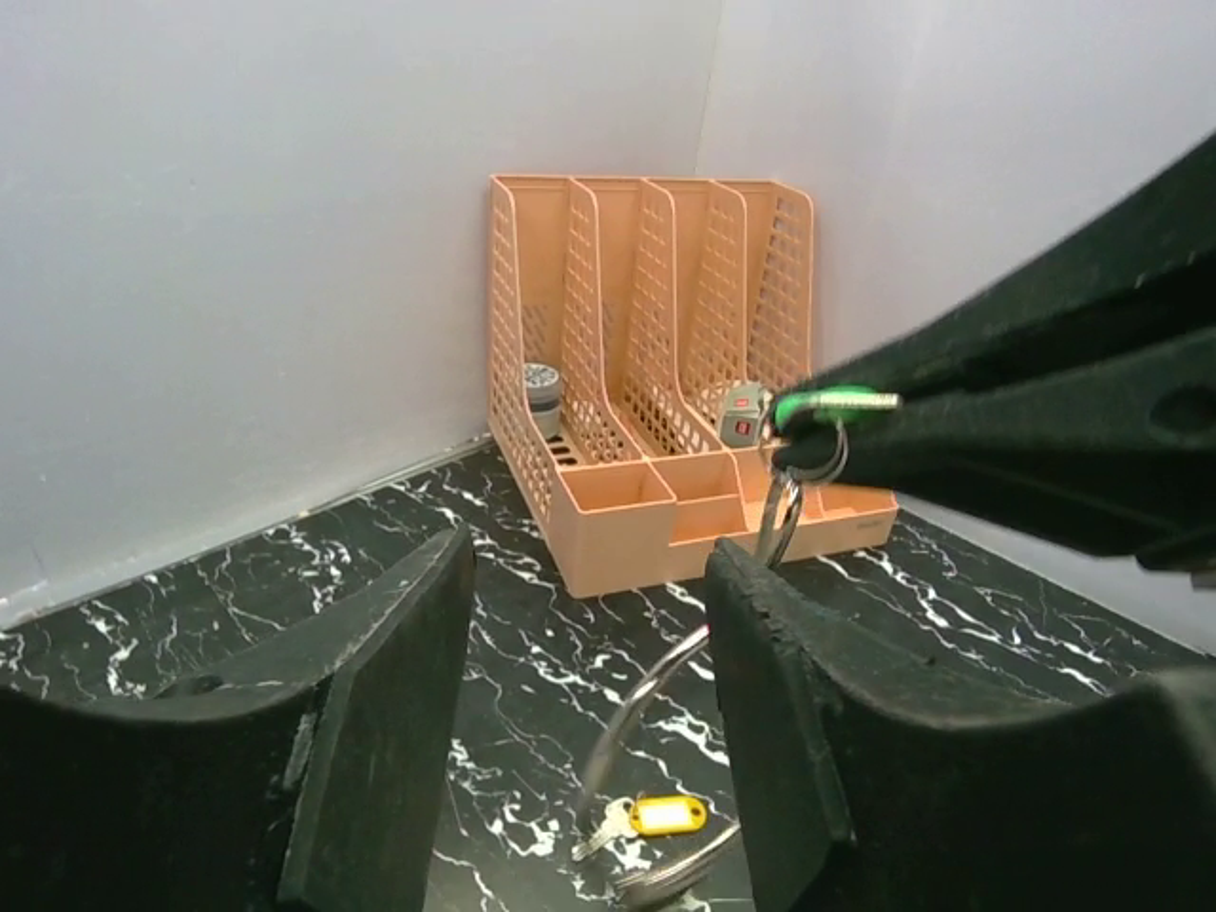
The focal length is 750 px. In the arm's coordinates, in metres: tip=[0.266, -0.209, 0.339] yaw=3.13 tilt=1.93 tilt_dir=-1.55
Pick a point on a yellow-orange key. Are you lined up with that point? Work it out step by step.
Yellow-orange key: at (673, 816)
Going straight down, the gripper lands: below the picture
Offset right in the picture ≈ 0.080 m
Offset up in the picture ≈ 0.169 m
Picture right, in the arm's axes = (cos(yaw), sin(yaw)) = (cos(3.13), sin(3.13)) = (-1.000, 0.012)
Picture up, in the arm's axes = (-sin(yaw), cos(yaw)) = (-0.012, -1.000)
Move = offset right × picture right + offset up × picture up = 0.080 × (-1.000, 0.012) + 0.169 × (-0.012, -1.000) = (-0.082, -0.168) m
Goal = tip + move = (0.266, -0.209) + (-0.082, -0.168) = (0.184, -0.377) m
Distance to move = √((-0.082)² + (-0.168)²) = 0.187 m
Lined up (within 0.02 m)? 0.187 ≥ 0.02, so no
